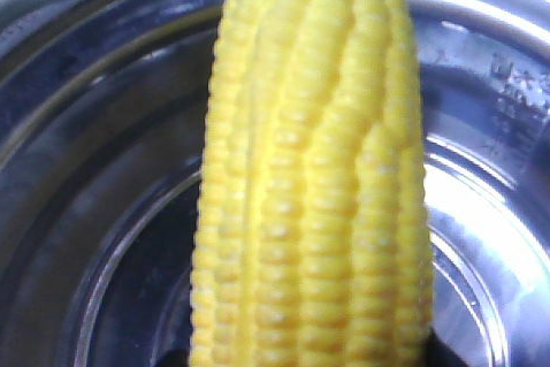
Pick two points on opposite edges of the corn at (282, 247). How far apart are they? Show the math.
Real size ≈ 4.2 cm
Opposite edges: (196, 247), (429, 247)
Apparent size = 429 - 196 = 233 px
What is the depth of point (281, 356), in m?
0.088
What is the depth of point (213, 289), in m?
0.097
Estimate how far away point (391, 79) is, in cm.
10.3
